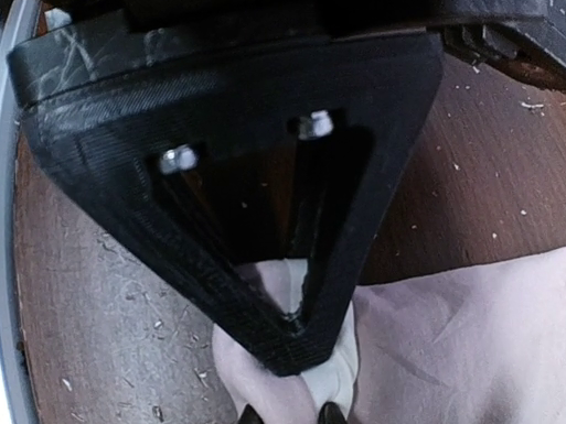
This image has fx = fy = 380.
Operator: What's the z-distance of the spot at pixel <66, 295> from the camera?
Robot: about 0.108 meters
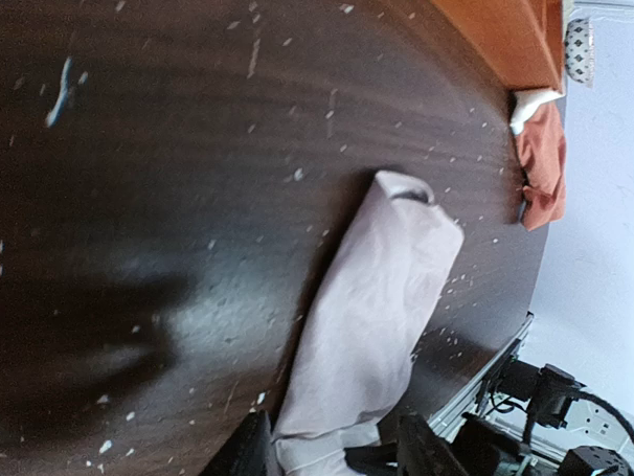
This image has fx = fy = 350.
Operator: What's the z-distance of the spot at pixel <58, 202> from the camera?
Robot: about 0.070 meters
